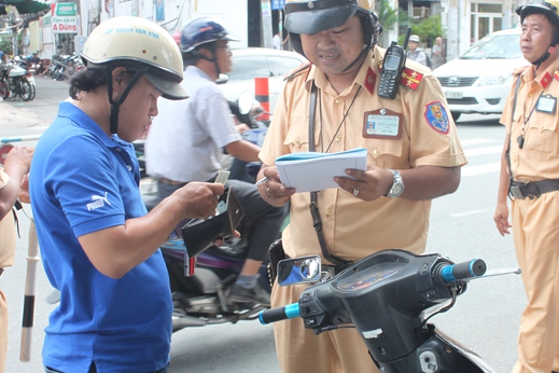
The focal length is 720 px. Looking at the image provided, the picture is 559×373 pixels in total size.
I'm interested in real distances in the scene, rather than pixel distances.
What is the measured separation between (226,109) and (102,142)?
92.7 inches

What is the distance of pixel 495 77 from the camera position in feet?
44.5

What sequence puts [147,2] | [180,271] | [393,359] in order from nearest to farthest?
[393,359]
[180,271]
[147,2]

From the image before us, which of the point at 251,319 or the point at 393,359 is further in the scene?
the point at 251,319

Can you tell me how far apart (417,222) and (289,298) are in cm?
55

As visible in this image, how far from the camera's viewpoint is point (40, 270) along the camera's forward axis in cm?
616

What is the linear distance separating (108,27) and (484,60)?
13070 millimetres

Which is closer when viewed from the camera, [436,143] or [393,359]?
[393,359]

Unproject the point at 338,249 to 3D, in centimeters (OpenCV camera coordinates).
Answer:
(22, 23, 262)

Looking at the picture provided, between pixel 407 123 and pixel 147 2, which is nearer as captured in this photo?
pixel 407 123

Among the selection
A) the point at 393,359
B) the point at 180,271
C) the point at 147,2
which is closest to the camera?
the point at 393,359

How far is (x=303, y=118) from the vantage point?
108 inches

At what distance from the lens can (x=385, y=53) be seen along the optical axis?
8.98 feet

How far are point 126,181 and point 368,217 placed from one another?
2.90ft

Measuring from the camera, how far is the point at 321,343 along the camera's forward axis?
8.80 ft

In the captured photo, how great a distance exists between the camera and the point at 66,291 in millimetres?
2134

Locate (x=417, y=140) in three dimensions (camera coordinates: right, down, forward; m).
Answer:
(0.50, -0.16, 2.58)

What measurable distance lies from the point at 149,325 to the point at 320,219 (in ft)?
2.52

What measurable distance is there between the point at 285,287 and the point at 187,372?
1.88 meters

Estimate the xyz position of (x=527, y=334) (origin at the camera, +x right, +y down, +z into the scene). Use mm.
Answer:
(1277, 764, 3676)

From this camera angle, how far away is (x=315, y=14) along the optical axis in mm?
2497

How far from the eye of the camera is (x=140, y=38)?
7.14 feet

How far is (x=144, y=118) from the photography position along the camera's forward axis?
222 centimetres
